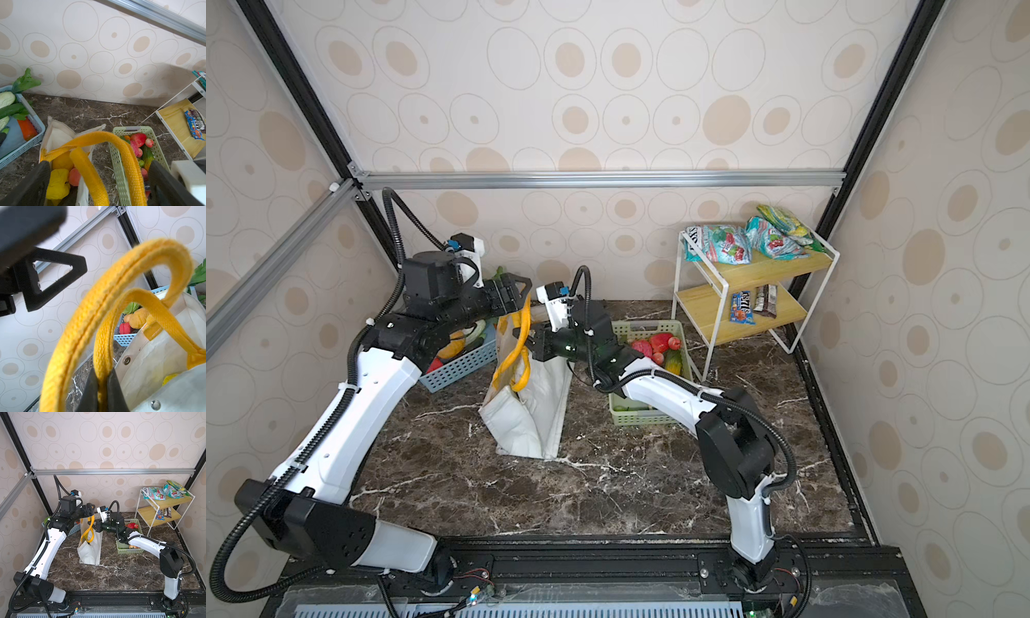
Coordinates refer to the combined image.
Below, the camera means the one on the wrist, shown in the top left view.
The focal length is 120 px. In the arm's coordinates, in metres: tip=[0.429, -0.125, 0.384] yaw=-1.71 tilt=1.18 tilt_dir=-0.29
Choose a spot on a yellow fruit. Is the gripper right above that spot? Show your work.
Yellow fruit: at (59, 183)
Where the gripper would land: (60, 193)
Gap right in the image ≈ -0.007 m
Gap up in the image ≈ 0.019 m
Image right, in the arm's axes = (cos(yaw), sin(yaw)) = (cos(-1.71), sin(-1.71)) = (-0.139, -0.990)
Image up, in the arm's axes = (-sin(yaw), cos(yaw)) = (0.990, -0.139)
Move = gap right · image right + gap up · image up = -0.007 · (-0.139, -0.990) + 0.019 · (0.990, -0.139) = (0.020, 0.004) m
Target = tip + move = (0.429, -0.125) + (0.020, 0.004) = (0.449, -0.121) m
Distance to move = √(0.020² + 0.004²) = 0.02040 m
Lined up (within 0.02 m)? 0.02040 ≥ 0.02, so no
